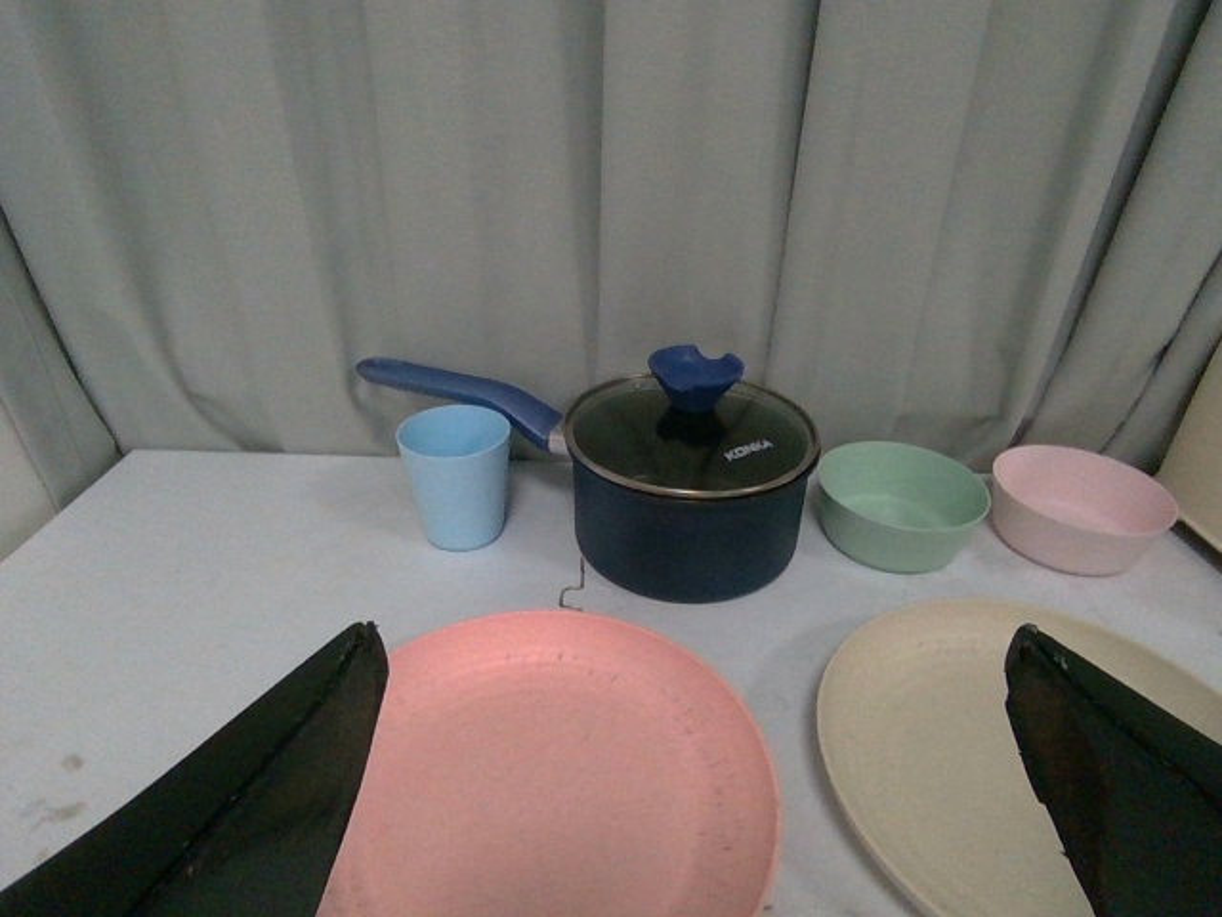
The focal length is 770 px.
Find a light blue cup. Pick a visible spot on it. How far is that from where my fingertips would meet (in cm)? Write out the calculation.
Where the fingertips would meet: at (677, 630), depth ≈ 10.2 cm
Light blue cup: at (451, 505), depth ≈ 51.9 cm
Forward = object depth - fingertip depth = 51.9 - 10.2 = 41.7 cm
Right of the fingertips ≈ -11.7 cm
Down from the fingertips ≈ 0.3 cm
Total distance = √(forward² + right² + down²) = √(41.7² + (-11.7)² + 0.3²) = 43.3 cm
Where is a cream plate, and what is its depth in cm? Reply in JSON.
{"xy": [919, 749], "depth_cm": 39.7}
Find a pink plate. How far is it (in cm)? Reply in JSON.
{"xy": [566, 765], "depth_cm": 38.7}
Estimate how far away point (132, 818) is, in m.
0.066
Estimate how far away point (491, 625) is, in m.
0.442
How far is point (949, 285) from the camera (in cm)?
55.2
